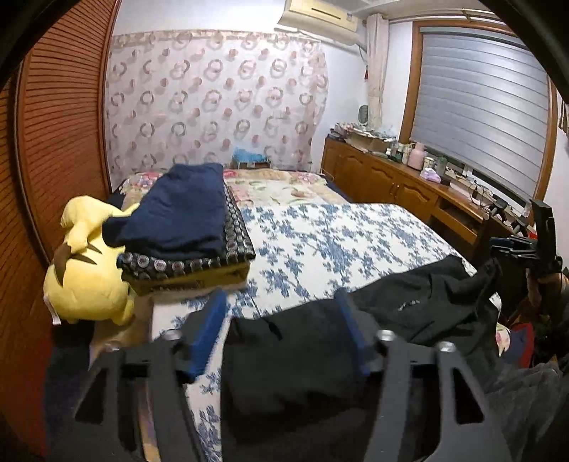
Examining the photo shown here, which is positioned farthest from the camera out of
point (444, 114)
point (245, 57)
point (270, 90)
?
point (270, 90)

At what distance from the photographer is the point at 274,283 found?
0.304 m

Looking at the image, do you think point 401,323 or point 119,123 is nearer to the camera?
point 401,323

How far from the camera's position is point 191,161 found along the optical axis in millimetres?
1871

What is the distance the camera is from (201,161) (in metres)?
1.903

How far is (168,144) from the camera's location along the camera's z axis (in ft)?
5.549

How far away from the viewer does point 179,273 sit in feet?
0.791

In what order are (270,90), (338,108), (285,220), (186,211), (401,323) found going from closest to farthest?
(401,323)
(186,211)
(285,220)
(270,90)
(338,108)

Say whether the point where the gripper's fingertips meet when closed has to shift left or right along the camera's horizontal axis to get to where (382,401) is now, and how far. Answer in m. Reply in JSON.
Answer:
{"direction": "right", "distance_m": 0.028}

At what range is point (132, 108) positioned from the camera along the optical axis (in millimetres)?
1363

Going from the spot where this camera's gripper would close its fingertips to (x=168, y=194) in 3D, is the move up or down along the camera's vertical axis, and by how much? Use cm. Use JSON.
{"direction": "up", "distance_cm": 11.5}

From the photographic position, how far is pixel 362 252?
396 mm

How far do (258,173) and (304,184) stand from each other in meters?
0.323

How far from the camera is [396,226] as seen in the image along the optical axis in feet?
1.661

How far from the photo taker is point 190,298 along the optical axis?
0.842 feet

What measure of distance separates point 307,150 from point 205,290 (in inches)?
86.05

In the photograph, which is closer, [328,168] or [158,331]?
[158,331]

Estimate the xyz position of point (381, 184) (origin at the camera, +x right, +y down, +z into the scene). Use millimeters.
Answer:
(818, -441, 1604)

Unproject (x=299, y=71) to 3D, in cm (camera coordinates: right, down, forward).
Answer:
(19.4, -163.6, 168.0)

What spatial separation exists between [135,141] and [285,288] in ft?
6.733

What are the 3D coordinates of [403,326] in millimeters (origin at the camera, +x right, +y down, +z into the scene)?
(160, 113, 237)

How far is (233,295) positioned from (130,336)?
13.49 inches

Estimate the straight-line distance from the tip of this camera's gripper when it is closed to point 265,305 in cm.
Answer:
14.8

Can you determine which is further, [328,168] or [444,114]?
[328,168]

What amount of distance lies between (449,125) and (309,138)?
1.402m

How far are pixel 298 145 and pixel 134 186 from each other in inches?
64.00

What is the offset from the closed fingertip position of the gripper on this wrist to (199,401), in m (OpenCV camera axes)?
(-0.075, 0.118, 0.025)
